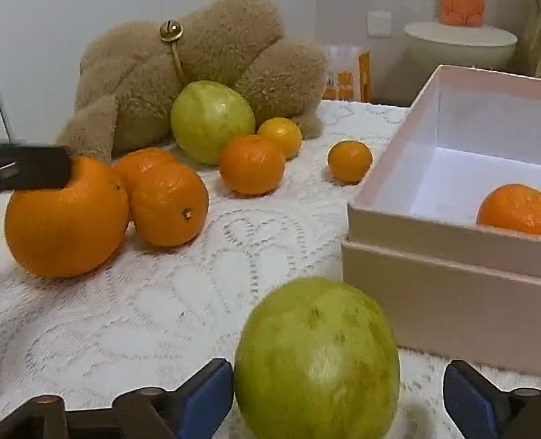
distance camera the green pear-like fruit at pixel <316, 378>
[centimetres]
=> 12.0 centimetres
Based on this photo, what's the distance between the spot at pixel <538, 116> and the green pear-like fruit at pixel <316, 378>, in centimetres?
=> 26.4 centimetres
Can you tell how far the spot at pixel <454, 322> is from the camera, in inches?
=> 6.7 inches
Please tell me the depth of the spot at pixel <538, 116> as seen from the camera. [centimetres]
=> 28.4 centimetres
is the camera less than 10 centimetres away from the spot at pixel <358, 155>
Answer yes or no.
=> no
